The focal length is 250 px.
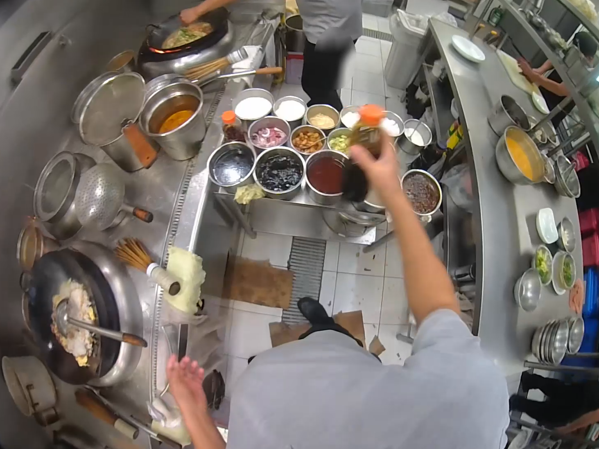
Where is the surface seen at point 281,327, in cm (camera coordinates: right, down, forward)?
(-11.5, 61.8, 142.4)

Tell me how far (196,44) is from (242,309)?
1.532 meters

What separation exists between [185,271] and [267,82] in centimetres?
134.0

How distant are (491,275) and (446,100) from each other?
118.4cm

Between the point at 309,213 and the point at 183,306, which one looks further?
the point at 309,213

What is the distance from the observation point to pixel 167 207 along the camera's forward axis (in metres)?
0.823

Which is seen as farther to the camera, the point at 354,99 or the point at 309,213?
the point at 354,99

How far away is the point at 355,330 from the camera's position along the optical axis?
1460 millimetres

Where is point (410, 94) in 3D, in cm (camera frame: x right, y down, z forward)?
(89.2, -105.7, 169.1)

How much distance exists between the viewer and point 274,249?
5.237 feet

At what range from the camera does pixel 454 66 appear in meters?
0.990

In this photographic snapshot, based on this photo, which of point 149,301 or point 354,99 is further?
point 354,99

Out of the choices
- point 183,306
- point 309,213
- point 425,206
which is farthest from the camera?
point 309,213

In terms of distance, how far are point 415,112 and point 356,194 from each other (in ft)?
5.281

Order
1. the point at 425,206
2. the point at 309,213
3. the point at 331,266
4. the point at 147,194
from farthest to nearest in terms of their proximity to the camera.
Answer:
the point at 331,266, the point at 309,213, the point at 147,194, the point at 425,206

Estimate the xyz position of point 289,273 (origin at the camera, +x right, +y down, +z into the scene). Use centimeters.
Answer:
(-6.4, 30.8, 154.7)

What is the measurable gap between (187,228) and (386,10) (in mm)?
4003

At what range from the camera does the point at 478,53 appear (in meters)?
0.970

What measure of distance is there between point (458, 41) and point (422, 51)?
0.555 m

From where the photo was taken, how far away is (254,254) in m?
1.562

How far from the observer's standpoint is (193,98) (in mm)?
811

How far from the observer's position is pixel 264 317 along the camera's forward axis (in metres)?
1.451

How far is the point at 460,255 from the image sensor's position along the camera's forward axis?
39.11 inches
